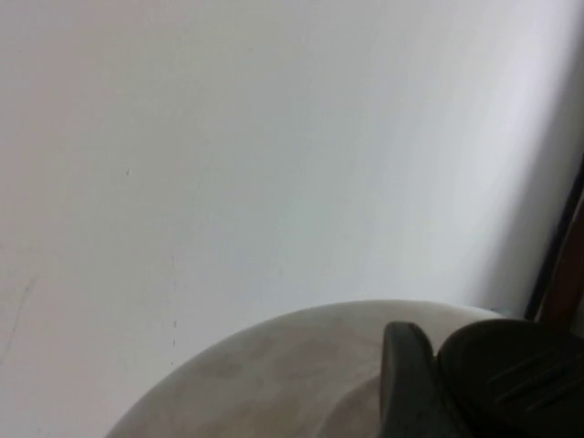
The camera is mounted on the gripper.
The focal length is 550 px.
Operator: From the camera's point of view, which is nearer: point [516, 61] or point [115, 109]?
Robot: point [115, 109]
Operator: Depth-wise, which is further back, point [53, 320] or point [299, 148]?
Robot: point [299, 148]
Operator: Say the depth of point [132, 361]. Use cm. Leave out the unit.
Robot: 48.3
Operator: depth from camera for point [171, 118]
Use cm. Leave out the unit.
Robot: 42.5
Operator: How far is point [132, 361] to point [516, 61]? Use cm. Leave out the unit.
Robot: 72.7
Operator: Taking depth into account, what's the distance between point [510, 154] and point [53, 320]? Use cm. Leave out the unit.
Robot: 83.6
